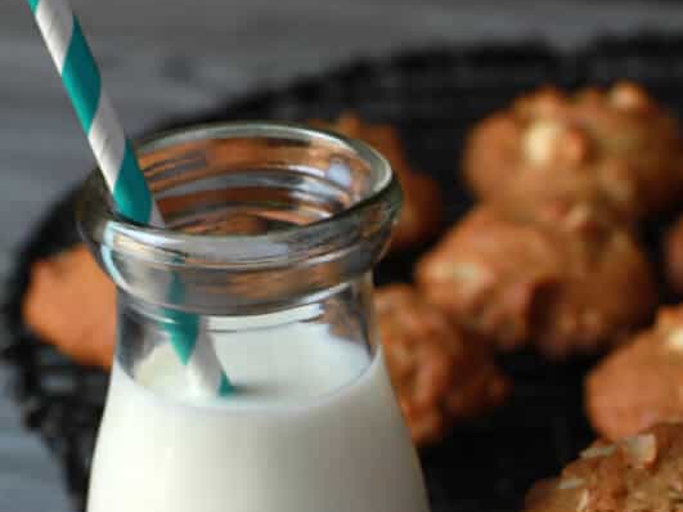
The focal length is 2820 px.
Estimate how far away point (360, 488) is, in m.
0.486
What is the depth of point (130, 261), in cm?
46.4
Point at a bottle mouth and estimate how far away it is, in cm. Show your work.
Position in the image: (246, 218)
Edges: (85, 238), (400, 196)
Span in the image = √((400 - 85)² + (238 - 196)²) = 318 px
Actual span ≈ 5.3 cm
Distance = focal length × actual span / span in the image = 2820 × 5.3 / 318 = 47.0 cm
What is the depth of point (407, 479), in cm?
49.7
